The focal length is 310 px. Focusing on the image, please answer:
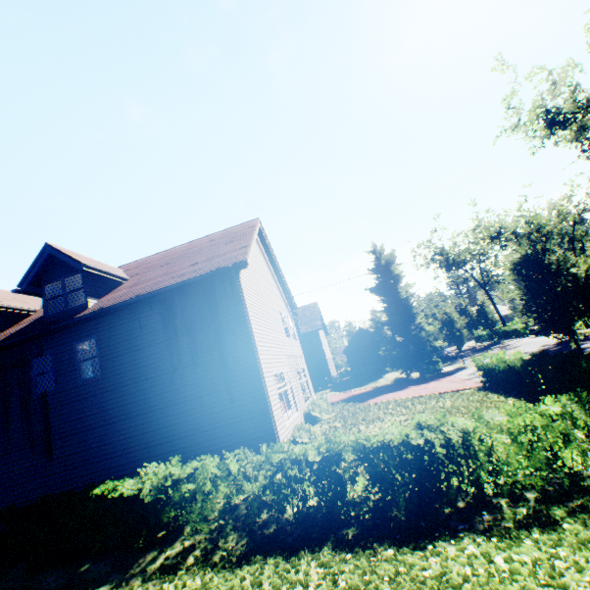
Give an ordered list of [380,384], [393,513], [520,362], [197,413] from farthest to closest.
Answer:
[380,384]
[520,362]
[197,413]
[393,513]

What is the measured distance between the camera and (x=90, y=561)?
6.77m

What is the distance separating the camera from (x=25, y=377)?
41.7ft

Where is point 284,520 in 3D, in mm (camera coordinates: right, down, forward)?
(-209, 4748, 6568)

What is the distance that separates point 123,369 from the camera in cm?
1199

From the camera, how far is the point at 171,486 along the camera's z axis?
6862mm

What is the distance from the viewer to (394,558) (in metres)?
4.69

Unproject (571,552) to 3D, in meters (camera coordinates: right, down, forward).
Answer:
(3.69, 3.43, 4.09)

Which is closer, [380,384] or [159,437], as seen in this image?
[159,437]

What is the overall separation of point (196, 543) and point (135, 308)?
8.69 m

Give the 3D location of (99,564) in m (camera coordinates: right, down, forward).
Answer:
(-4.05, 5.59, 6.56)

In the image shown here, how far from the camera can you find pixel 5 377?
12876mm

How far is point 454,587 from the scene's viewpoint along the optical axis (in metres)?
3.95

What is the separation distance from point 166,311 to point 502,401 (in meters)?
14.9

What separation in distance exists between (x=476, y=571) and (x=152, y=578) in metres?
5.38

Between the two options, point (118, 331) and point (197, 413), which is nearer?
point (197, 413)

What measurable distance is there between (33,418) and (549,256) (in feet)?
77.4

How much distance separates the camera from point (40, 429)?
39.9 feet

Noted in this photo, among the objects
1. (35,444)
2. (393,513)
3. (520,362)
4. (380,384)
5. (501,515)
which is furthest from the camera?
(380,384)

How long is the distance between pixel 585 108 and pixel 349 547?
31700 millimetres

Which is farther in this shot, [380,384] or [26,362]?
[380,384]

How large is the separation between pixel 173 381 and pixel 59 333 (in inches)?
215

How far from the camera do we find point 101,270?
13403 mm
